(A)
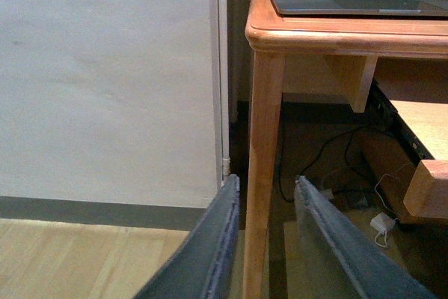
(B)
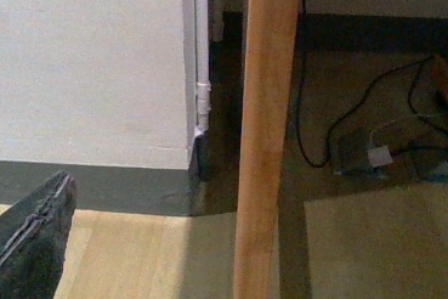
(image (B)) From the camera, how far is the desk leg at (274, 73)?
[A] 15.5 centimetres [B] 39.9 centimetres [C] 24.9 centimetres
B
